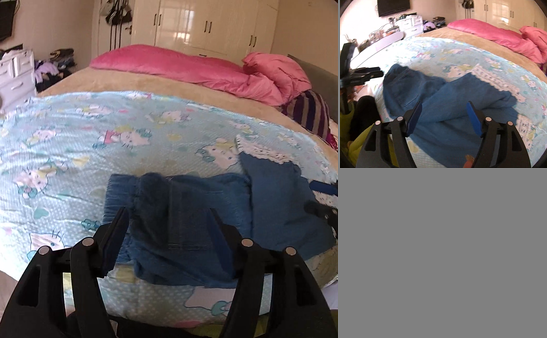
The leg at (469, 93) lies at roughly 20.1 centimetres from the camera.
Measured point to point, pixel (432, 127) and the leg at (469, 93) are 12.3 centimetres apart.
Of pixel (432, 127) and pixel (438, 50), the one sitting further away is pixel (438, 50).
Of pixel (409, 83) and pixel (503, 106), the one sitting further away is pixel (409, 83).
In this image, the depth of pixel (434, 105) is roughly 19.5 centimetres.
